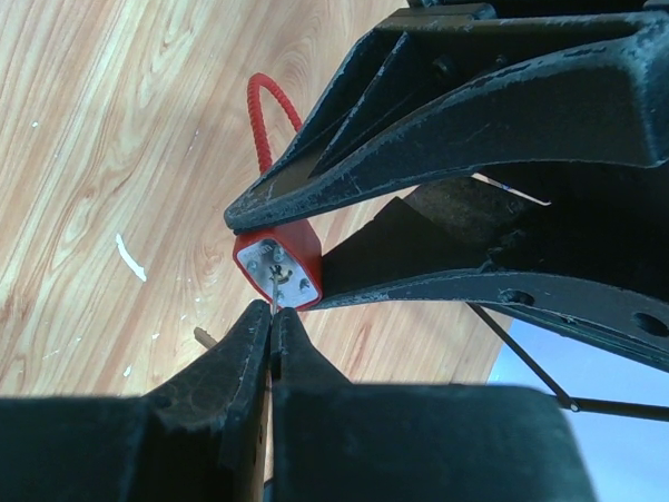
Camera distance of pixel (366, 138)? [centimeters] 13.9 centimetres
What's the camera-distance offset of pixel (216, 150) beyond pixel (476, 239)? [centimeters] 14.0 centimetres
How far apart are pixel (216, 150) and pixel (649, 264) in real space, point to point? [centimeters] 23.2 centimetres
Which one is more in the foreground, pixel (649, 264) or pixel (222, 365)? Pixel (222, 365)
